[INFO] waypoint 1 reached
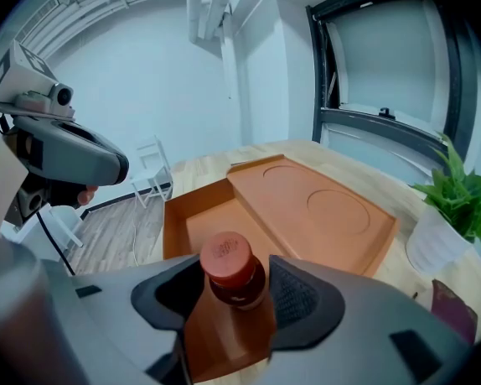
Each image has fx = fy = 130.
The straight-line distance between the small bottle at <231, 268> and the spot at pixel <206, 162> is 0.51 m.
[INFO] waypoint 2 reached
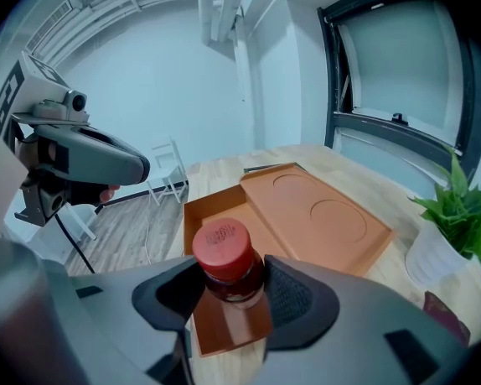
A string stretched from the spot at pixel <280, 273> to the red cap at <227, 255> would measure 0.04 m.
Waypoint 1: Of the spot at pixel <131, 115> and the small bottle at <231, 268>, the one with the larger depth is the spot at pixel <131, 115>.
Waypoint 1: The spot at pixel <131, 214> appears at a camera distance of 1.41 m.
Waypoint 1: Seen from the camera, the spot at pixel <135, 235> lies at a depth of 1.12 m.
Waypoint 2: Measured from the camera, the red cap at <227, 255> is 0.07 m away.
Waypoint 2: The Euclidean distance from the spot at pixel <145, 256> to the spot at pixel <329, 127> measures 1.97 m.
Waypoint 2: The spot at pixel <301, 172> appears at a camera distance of 0.26 m.
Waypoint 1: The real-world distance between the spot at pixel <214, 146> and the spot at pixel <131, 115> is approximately 1.26 m.
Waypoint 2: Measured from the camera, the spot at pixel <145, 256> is 0.96 m away.
